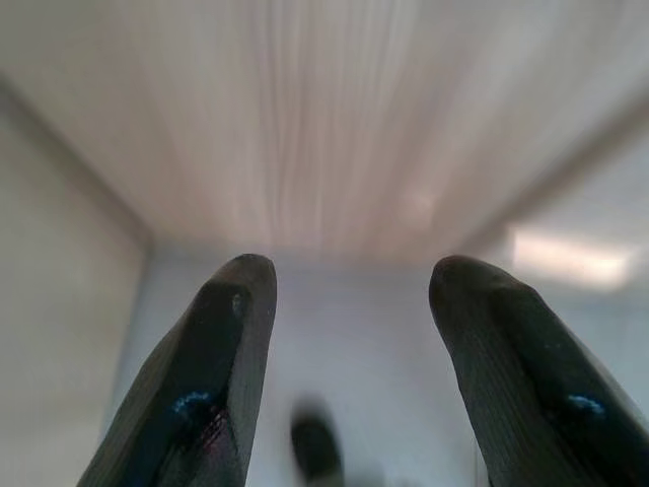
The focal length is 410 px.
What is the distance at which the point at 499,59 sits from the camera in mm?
245

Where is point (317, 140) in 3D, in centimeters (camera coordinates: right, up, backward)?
(-0.6, 8.3, -34.4)

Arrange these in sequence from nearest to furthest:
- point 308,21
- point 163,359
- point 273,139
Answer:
1. point 163,359
2. point 308,21
3. point 273,139

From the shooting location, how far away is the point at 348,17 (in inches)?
9.00

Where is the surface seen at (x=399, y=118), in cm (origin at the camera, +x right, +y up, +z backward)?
(5.5, 9.0, -30.7)

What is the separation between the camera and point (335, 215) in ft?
1.63

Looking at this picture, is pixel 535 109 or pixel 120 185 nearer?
pixel 535 109

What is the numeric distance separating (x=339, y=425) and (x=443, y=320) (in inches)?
23.48

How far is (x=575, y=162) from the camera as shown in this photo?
332 mm

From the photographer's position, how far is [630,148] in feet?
1.00

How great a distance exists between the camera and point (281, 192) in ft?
1.47

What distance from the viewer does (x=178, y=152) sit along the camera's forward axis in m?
0.39

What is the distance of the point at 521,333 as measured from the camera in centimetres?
6.5

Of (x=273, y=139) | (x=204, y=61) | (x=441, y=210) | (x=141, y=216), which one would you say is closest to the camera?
(x=204, y=61)

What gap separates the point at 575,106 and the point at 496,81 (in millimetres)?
61

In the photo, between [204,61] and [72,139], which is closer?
[204,61]

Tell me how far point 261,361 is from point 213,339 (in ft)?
0.07

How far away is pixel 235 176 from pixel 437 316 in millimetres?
352

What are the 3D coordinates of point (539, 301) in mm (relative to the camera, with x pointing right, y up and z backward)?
(37, -11, -71)

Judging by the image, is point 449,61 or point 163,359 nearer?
point 163,359

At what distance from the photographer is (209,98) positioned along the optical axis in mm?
309

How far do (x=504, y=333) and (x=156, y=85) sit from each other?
1.011 ft
